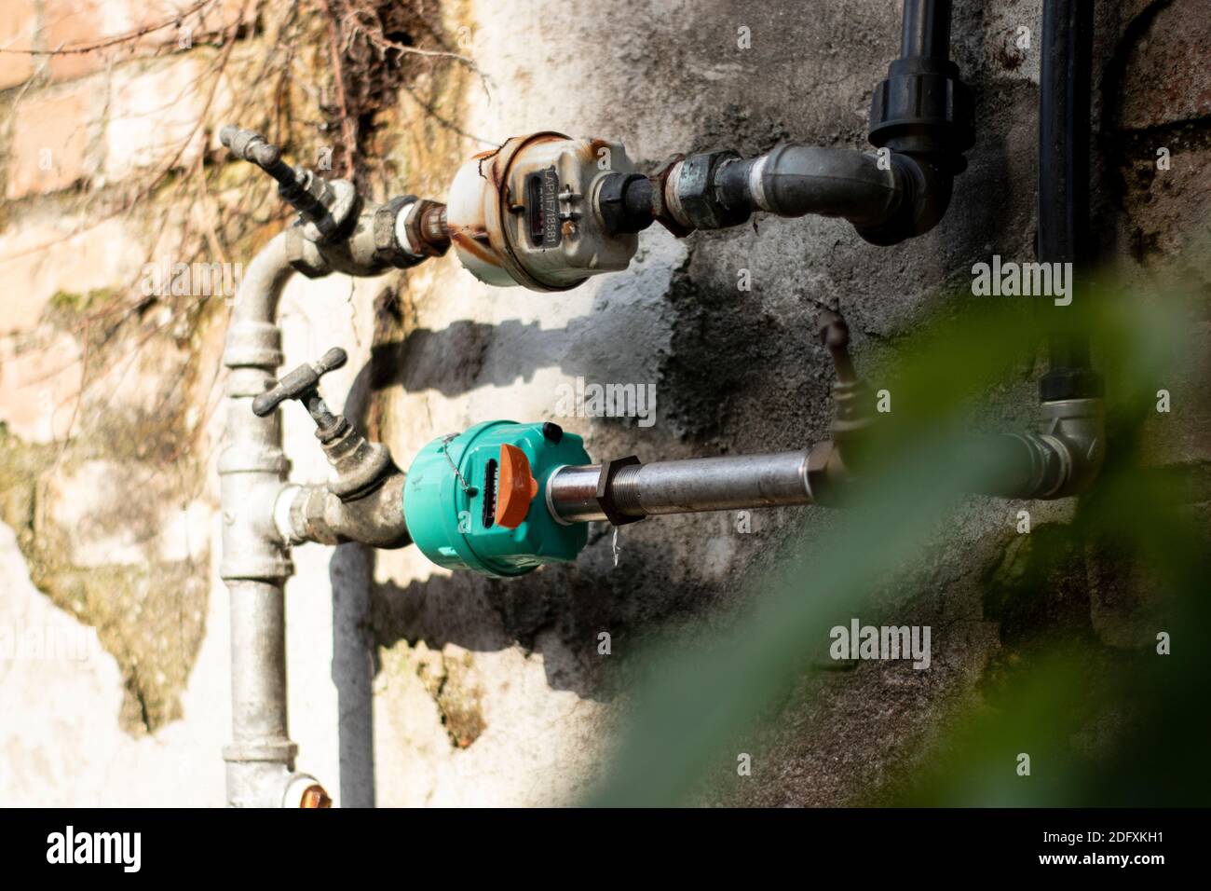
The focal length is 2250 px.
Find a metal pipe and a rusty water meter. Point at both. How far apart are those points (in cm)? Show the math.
Metal pipe: at (257, 539), depth ≈ 157.8 cm
Rusty water meter: at (537, 212), depth ≈ 139.5 cm
Difference across the image ≈ 29.1 cm
Depth difference = 157.8 − 139.5 = 18.3 cm
Straight-line distance = √(difference across the image² + depth difference²) = √(29.1² + 18.3²) = 34.4 cm
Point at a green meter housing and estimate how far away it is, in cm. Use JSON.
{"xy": [479, 496], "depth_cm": 139.6}
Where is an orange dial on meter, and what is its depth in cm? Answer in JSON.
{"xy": [513, 487], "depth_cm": 136.9}
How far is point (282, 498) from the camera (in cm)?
157.3
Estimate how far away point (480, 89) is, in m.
1.597
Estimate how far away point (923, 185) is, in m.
1.339
